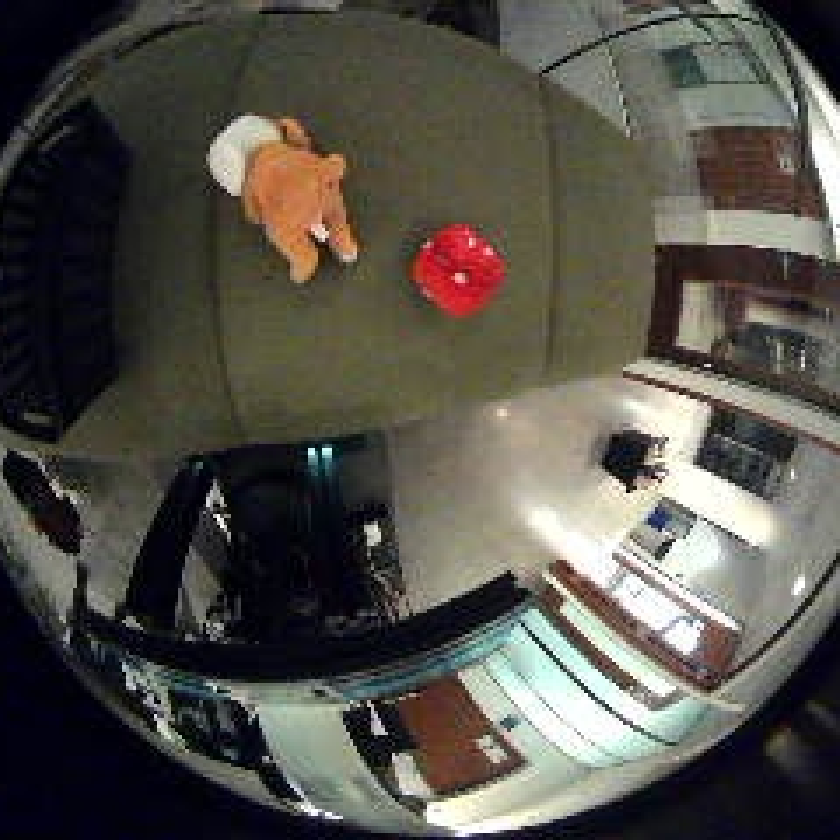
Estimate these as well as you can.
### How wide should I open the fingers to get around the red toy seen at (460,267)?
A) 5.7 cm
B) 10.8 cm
B) 10.8 cm

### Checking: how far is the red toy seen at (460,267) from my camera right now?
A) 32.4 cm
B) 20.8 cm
A) 32.4 cm

